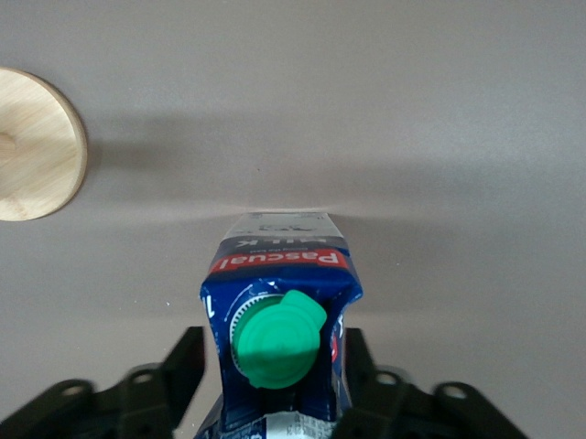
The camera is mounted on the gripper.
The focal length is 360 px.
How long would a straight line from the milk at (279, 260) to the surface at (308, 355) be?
Approximately 4.0 centimeters.
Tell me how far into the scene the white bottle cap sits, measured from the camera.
I can't tell, because I don't see any white bottle cap.
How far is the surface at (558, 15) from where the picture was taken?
Depth: 29.3 centimeters.
